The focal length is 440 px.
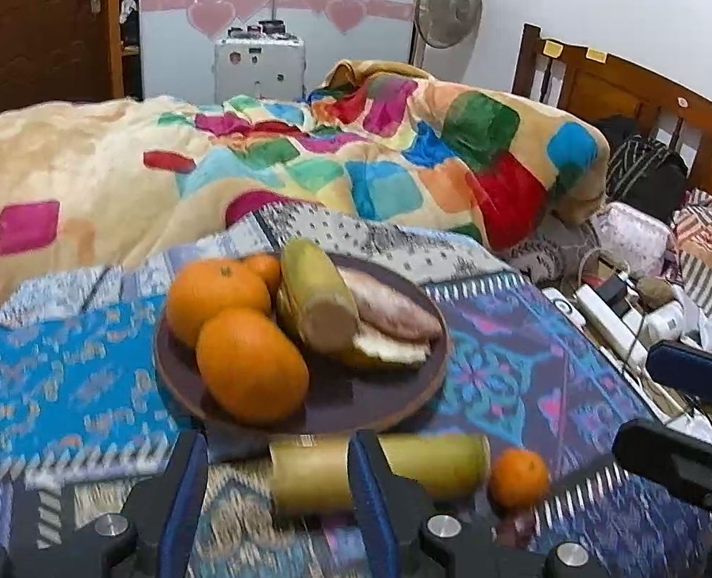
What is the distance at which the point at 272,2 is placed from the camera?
1704 millimetres

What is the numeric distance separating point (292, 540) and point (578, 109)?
164.4cm

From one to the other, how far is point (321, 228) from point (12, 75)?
2.468 m

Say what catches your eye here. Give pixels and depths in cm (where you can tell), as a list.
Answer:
- colourful quilt (279,170): 64.0 cm
- dark brown plate (394,407): 24.4 cm
- wooden headboard (709,142)

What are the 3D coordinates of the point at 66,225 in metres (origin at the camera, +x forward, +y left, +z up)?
(0.451, 0.347, 0.086)

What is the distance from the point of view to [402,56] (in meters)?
2.092

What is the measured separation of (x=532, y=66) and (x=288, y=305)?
171.9 centimetres

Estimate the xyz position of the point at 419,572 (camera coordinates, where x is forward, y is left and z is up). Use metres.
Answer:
(0.066, -0.013, -0.049)

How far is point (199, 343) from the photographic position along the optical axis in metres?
0.209

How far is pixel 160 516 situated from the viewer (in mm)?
72

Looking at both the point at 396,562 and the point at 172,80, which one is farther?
the point at 172,80

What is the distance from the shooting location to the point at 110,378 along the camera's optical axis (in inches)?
9.76

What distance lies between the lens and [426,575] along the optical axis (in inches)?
2.57

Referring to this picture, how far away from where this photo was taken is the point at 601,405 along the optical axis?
0.287 m

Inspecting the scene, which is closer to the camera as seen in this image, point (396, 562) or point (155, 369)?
point (396, 562)

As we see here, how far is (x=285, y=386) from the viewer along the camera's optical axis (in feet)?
0.686

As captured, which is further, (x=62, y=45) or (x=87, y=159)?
(x=62, y=45)

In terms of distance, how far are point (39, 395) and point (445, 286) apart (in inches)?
12.90
